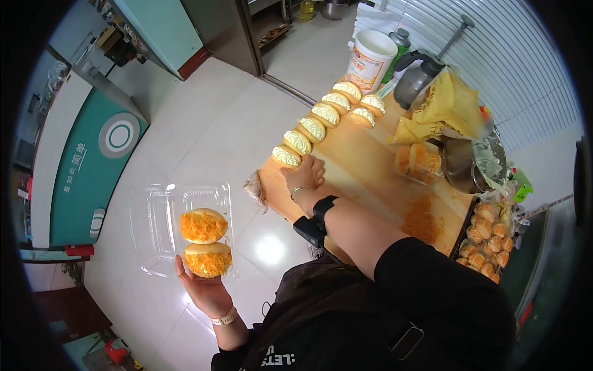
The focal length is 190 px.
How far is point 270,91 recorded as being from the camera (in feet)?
4.62

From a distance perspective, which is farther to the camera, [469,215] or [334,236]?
[469,215]

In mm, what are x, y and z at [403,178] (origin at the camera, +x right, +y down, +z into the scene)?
(340, -16, 562)

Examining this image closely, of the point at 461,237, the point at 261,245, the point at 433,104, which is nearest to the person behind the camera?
the point at 433,104

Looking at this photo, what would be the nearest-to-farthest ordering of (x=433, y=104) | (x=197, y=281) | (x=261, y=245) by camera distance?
(x=197, y=281)
(x=433, y=104)
(x=261, y=245)

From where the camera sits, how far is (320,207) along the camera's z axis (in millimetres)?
368

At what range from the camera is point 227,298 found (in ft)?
0.98

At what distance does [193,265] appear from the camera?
0.28 metres

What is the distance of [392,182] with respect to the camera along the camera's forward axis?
56.6 centimetres

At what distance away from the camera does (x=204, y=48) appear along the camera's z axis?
1.41m

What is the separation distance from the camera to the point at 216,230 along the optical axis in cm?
29.9

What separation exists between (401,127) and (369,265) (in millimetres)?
455

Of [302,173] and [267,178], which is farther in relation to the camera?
[267,178]

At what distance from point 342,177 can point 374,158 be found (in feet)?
0.42

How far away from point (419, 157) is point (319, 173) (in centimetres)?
30.3

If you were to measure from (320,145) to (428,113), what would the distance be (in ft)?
1.10

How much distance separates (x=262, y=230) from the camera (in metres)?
1.27

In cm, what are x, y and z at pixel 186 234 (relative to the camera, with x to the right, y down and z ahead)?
(-20.1, 9.0, 28.3)

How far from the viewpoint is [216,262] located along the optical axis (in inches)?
11.40

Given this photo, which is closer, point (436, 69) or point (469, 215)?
point (436, 69)

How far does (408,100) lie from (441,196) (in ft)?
1.18

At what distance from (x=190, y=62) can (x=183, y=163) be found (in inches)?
43.89

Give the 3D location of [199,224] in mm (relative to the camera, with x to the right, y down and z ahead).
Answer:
(-172, 70, 285)
